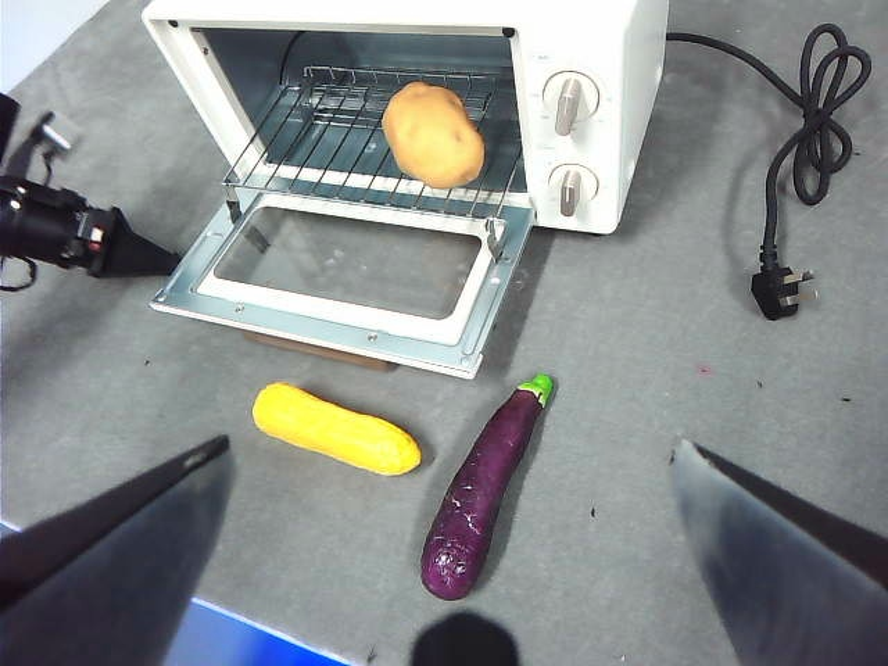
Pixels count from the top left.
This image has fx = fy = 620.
Teleop here, how wide is the potato at (433, 138) so I can set the jaws?
a: 2.4 in b: 4.8 in
Answer:
a
will need to grip the dark purple vegetable at (458, 541), how wide is it
a: 0.6 in b: 1.2 in
Answer:
b
Sanity check: how long is the dark purple vegetable at (458, 541) really?
a: 3.2 in b: 10.5 in c: 5.8 in d: 1.8 in
Answer:
c
